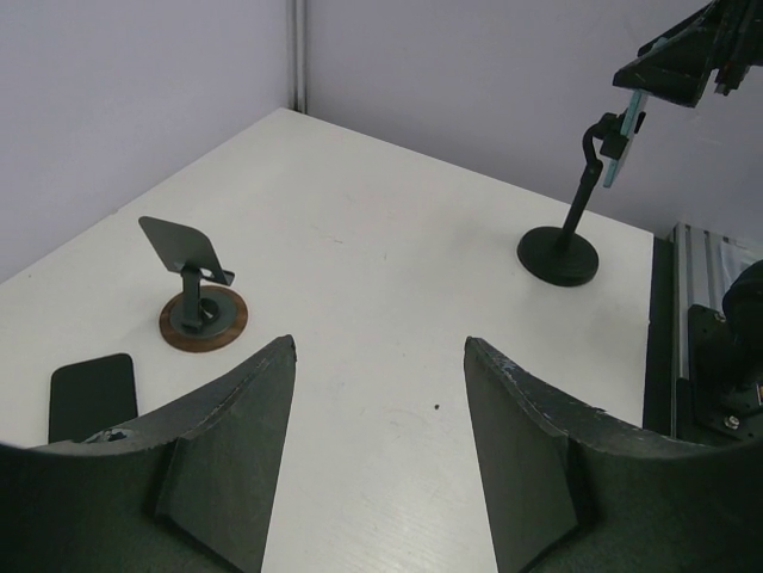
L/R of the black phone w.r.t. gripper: left
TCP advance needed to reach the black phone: 116 mm
